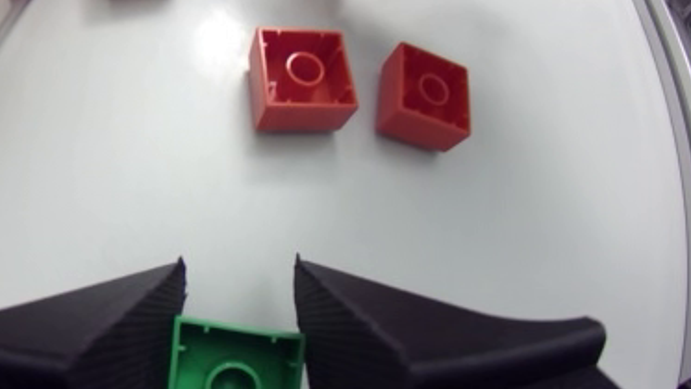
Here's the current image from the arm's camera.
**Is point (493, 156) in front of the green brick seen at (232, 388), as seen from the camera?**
no

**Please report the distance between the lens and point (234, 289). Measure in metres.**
About 0.127 m from the camera.

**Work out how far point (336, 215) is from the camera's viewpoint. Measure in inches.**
Close to 5.8 in.

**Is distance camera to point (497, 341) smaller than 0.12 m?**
yes

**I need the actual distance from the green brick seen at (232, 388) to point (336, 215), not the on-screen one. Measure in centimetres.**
It comes to 7.3 cm.

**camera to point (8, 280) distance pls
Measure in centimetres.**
9.9 cm from the camera.

